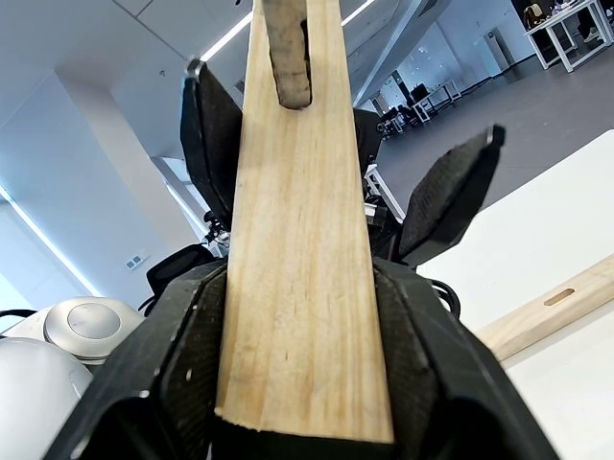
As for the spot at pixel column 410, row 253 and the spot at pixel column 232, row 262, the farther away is the spot at pixel column 410, row 253.
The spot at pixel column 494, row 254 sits 47.8 centimetres from the camera.
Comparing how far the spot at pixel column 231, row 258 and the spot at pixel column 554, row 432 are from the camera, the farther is the spot at pixel column 554, row 432.
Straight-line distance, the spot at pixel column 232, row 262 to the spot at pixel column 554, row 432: 30.6 centimetres.
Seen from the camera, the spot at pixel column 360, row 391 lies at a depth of 6.9 centimetres.
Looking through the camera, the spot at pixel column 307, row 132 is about 10.2 centimetres away.
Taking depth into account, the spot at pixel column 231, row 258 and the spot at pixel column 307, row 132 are 5.1 centimetres apart.
